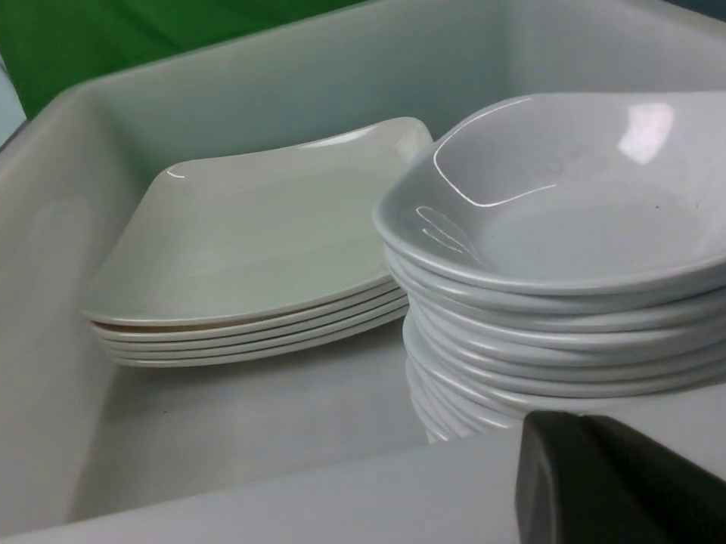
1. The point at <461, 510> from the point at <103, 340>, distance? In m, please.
0.306
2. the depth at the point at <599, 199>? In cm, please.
26.2
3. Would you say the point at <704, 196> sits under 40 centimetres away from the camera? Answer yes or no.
Yes
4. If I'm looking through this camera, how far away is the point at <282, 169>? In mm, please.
556
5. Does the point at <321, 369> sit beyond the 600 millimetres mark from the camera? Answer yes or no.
No
